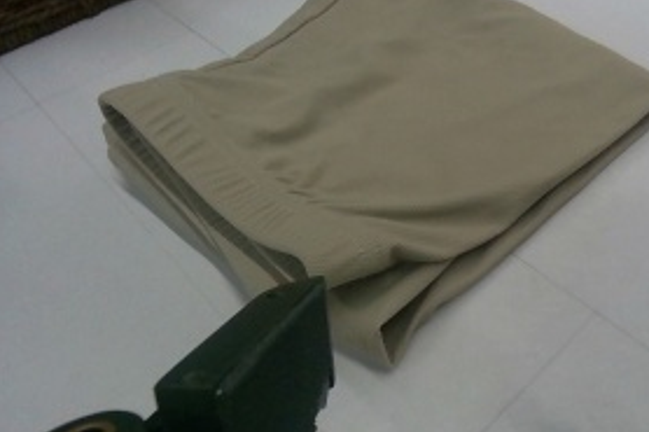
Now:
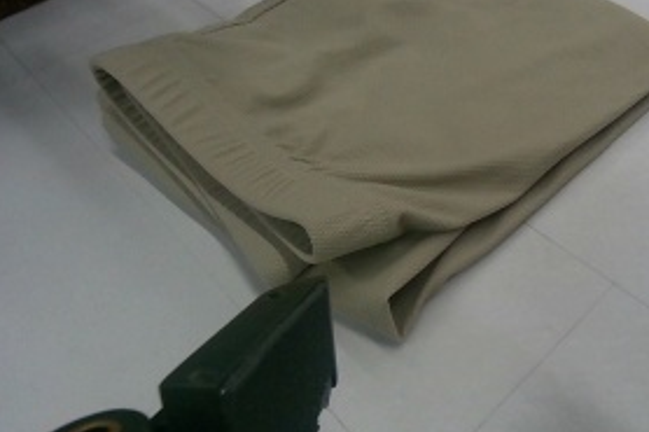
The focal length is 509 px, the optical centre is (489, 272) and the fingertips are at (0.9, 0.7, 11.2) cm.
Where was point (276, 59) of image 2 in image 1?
[276, 95]
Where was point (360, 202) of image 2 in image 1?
[354, 235]
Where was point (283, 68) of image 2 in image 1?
[282, 104]
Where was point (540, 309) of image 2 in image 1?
[525, 337]
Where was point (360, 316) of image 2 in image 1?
[354, 343]
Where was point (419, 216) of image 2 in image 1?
[410, 248]
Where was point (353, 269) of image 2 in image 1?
[348, 299]
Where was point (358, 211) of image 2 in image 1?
[352, 243]
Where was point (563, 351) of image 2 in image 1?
[546, 377]
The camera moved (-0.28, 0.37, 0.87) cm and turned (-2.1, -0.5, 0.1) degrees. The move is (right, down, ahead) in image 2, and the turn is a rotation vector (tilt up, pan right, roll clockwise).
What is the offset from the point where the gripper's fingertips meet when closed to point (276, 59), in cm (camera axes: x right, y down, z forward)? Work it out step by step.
Same point in image 1: (276, 95)
Lens distortion: small
Corrected for the turn = (276, 95) rotated by (2.1, 0.5, -0.1) degrees = (278, 75)
Parallax in y = 75 − 59 = 16 px
Pixels from centre = 75 − 272 = -197 px
Depth = (focal length × move down − pixels from centre × move ahead) ÷ parallax = (509 × 0.37 − (-197) × 0.87) ÷ 16 = (188.33 − (-171.39)) ÷ 16 = 359.72 ÷ 16 = 22.5 cm
Right of the camera = (x − centre x) × depth ÷ focal length = (276 − 489) × 22.5 ÷ 509 = -9.4 cm
Down from the camera = (y − centre y) × depth ÷ focal length = (59 − 272) × 22.5 ÷ 509 = -9.4 cm
Offset = (right, down, depth) − fingertips = (-9.4, -9.4, 22.5) − (0.9, 0.7, 11.2) = (-10.3, -10.1, 11.3) cm
Between the fingers? no
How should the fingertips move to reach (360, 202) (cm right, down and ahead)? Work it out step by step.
Same point in image 1: (354, 235)
Lens distortion: small
Corrected for the turn = (354, 235) rotated by (2.1, 0.5, -0.1) degrees = (358, 217)
Parallax in y = 217 − 202 = 15 px
Pixels from centre = 217 − 272 = -55 px
Depth = (focal length × move down − pixels from centre × move ahead) ÷ parallax = (509 × 0.37 − (-55) × 0.87) ÷ 15 = (188.33 − (-47.85)) ÷ 15 = 236.18 ÷ 15 = 15.7 cm
Right of the camera = (x − centre x) × depth ÷ focal length = (360 − 489) × 15.7 ÷ 509 = -4.0 cm
Down from the camera = (y − centre y) × depth ÷ focal length = (202 − 272) × 15.7 ÷ 509 = -2.2 cm
Offset = (right, down, depth) − fingertips = (-4.0, -2.2, 15.7) − (0.9, 0.7, 11.2) = (-4.9, -2.9, 4.5) cm
Between the fingers? no
